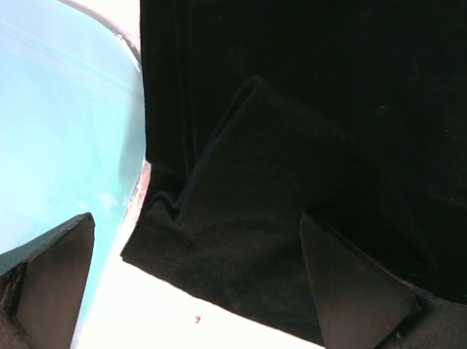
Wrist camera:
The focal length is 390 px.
the black cloth at (323, 72) depth along approach from the jaw tips: 11 millimetres
the black cloth at (323, 72) side relative to gripper (left/right): right
